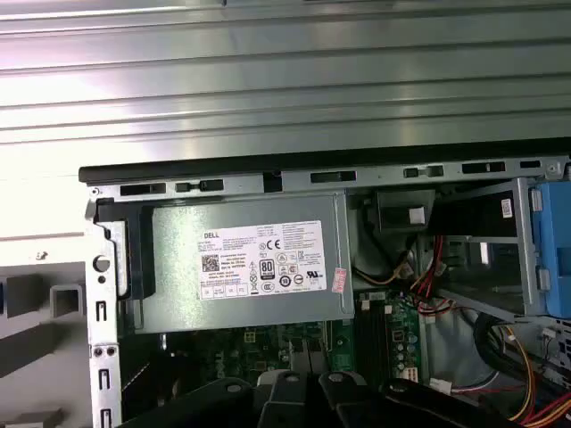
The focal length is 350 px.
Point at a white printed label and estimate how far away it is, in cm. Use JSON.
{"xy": [268, 259], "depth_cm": 21.5}
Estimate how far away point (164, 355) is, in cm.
29.3
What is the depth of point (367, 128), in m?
0.383
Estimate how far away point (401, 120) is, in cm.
38.4
